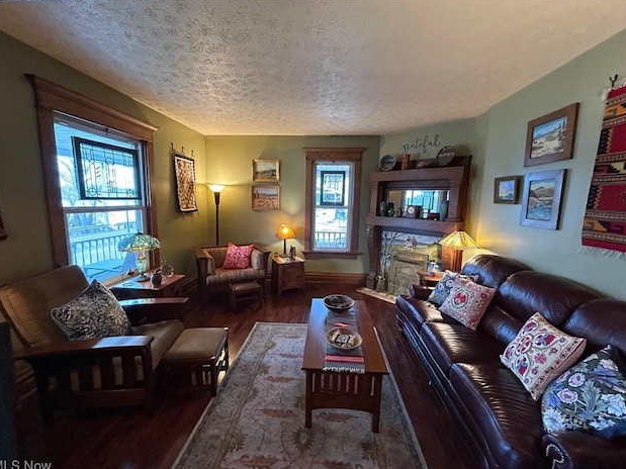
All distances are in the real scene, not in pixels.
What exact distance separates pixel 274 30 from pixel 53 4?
1.19 m

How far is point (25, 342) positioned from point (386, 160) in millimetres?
4265

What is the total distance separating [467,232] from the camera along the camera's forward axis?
3.42 metres

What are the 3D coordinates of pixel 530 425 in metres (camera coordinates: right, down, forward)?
(1.05, 0.92, 1.29)

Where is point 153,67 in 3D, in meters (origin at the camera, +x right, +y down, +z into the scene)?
(-1.26, -1.32, 2.13)

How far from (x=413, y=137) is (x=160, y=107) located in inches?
132

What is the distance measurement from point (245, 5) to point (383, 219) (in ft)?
10.5

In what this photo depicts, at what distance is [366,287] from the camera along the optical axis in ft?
14.9

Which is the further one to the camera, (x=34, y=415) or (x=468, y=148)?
(x=468, y=148)

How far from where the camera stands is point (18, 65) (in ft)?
5.97

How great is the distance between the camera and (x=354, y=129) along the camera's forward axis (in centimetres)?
400

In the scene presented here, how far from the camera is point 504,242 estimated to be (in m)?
2.78

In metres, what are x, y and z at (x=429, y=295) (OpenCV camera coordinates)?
(1.23, 0.65, 2.83)

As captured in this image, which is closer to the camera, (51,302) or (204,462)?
(204,462)

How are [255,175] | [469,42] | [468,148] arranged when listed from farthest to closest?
[255,175] > [468,148] > [469,42]

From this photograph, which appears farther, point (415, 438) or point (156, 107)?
point (156, 107)

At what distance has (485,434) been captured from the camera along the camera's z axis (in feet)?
4.43

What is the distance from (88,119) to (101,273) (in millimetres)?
1421

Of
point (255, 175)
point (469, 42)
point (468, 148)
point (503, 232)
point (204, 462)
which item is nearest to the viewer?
point (204, 462)

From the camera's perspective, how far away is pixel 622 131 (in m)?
1.65

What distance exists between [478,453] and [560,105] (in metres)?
2.54

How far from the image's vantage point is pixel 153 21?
158cm

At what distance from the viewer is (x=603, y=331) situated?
1469 mm
